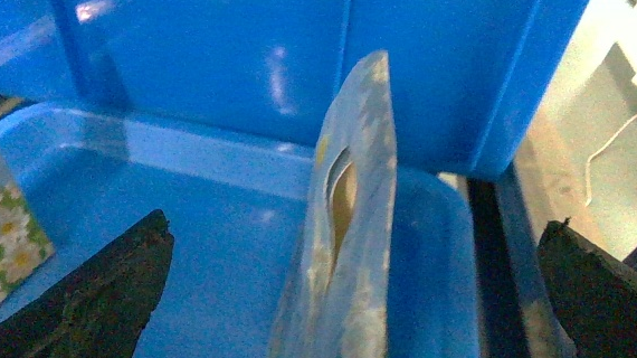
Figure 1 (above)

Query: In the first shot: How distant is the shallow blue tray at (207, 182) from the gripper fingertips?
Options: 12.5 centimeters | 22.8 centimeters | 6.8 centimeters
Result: 22.8 centimeters
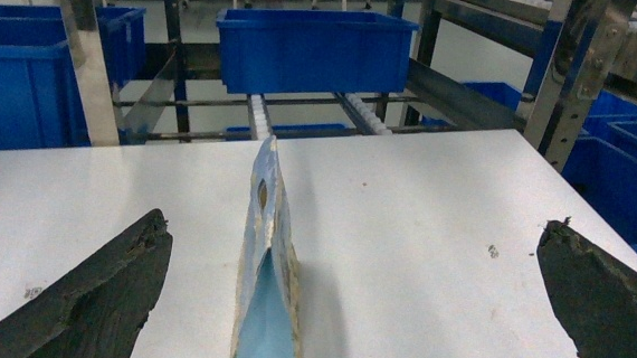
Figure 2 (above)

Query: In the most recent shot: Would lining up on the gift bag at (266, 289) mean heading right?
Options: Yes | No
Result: No
